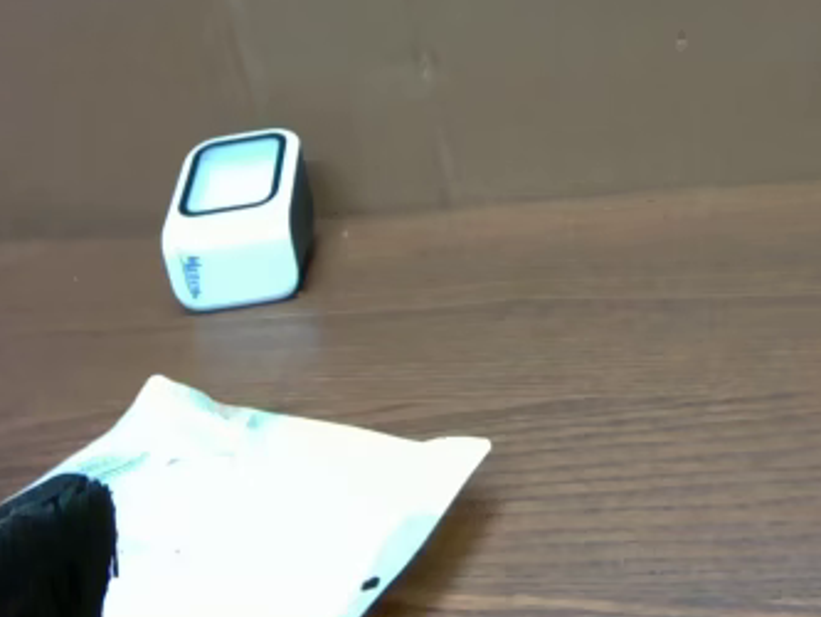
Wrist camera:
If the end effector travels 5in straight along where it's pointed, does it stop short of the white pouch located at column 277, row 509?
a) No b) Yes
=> b
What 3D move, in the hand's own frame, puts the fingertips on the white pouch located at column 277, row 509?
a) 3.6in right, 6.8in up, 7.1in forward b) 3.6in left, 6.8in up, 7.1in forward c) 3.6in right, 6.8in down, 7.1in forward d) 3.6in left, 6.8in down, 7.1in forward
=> d
